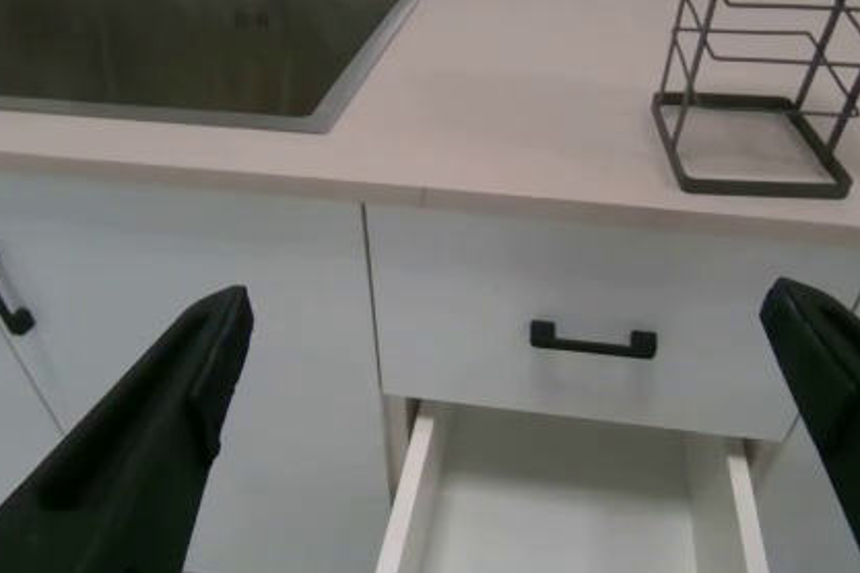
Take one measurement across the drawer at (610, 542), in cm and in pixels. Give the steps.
True size ≈ 33.0 cm
Edge pixels: (384, 538), (762, 545)
Apparent size = √((762 − 384)² + (545 − 538)²) = 378 px
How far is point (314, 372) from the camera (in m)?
0.641
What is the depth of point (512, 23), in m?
0.769
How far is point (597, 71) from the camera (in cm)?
65.7
